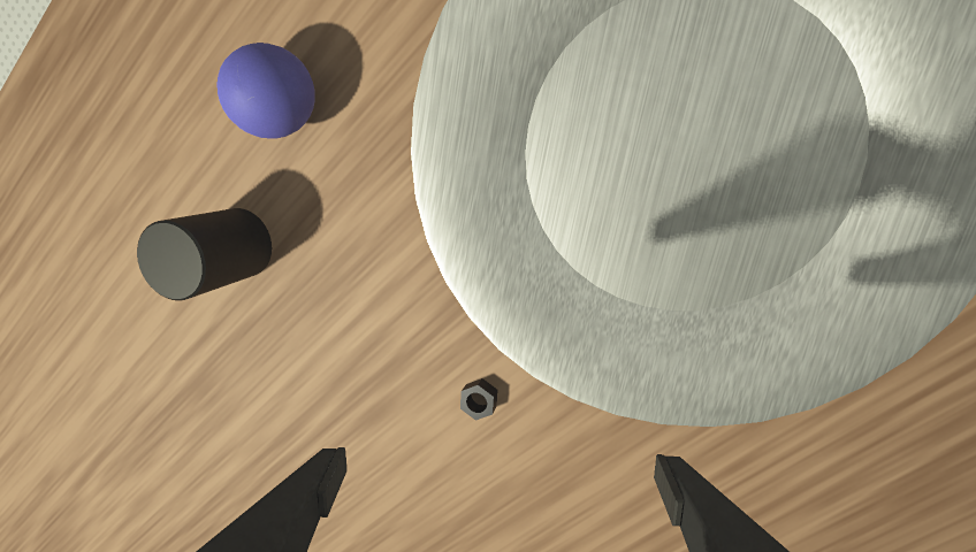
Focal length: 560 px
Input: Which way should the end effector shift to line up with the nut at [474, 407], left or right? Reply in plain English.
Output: To reach the nut at [474, 407], the hand has to go left.
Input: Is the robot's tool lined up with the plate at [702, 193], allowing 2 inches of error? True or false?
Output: False.
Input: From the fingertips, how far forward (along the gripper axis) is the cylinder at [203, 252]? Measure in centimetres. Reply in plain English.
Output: In the gripper's forward direction, the gap from the tips to the cylinder at [203, 252] measures 9.8 centimetres.
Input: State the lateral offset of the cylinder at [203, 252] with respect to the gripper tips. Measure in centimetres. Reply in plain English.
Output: Laterally, the cylinder at [203, 252] lies away from the gripper tips by 12.8 centimetres left.
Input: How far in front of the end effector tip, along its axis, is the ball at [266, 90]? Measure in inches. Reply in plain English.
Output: To be level with the ball at [266, 90], the gripper must still advance 4.2 inches.
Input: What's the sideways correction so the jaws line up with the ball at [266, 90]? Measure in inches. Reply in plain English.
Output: The left-right offset of the ball at [266, 90] with respect to the end effector is 3.8 inches left.
